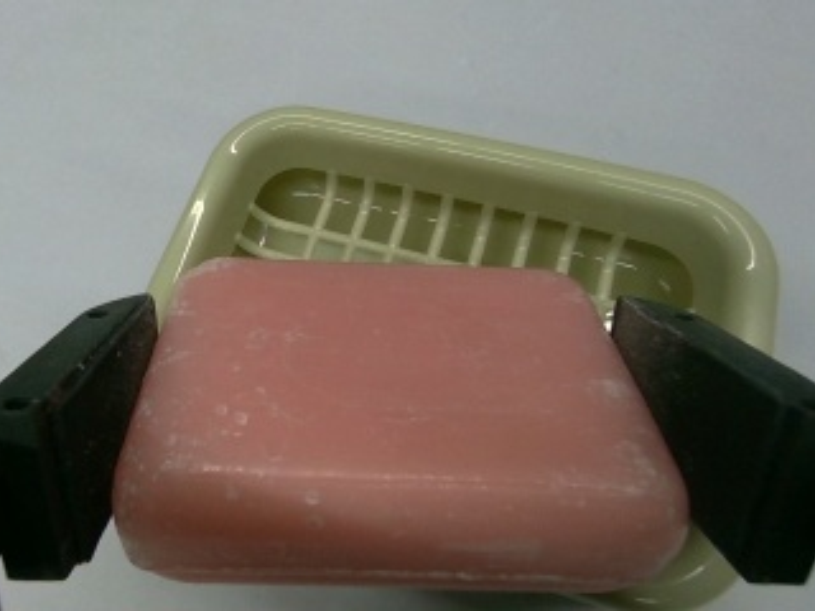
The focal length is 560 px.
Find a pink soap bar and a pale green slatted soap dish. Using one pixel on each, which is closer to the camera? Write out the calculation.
Pink soap bar: pixel (393, 434), depth ≈ 7.0 cm
Pale green slatted soap dish: pixel (329, 184), depth ≈ 14.2 cm
Compare the depths: 7.0 < 14.2
Closer: pink soap bar
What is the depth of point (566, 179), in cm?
11.9
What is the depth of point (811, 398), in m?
0.063
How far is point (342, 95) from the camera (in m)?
0.175
